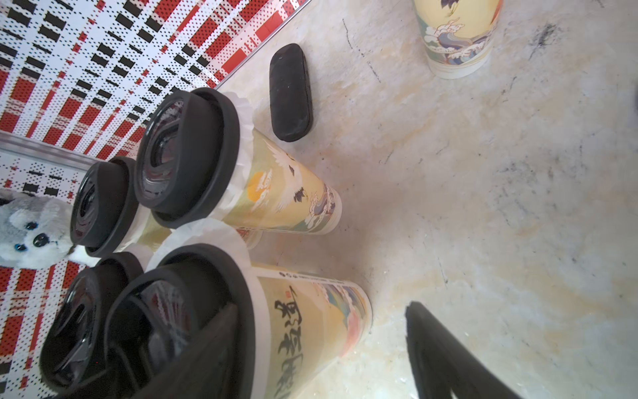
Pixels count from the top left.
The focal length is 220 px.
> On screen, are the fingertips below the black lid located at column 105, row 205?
Yes.
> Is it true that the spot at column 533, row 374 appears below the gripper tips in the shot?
Yes.
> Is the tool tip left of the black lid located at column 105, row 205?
No.
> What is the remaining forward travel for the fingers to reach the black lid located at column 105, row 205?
The black lid located at column 105, row 205: 93 mm.
